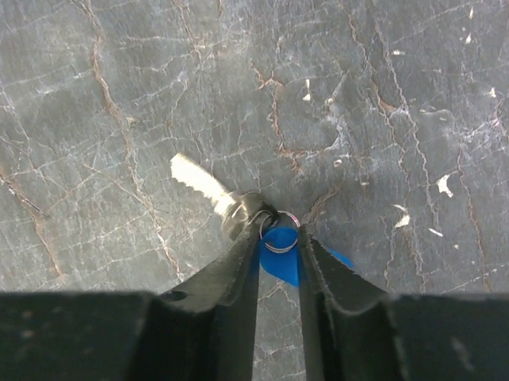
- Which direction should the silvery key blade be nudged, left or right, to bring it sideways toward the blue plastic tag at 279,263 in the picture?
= right
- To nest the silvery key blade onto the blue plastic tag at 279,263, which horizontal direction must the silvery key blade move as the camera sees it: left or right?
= right
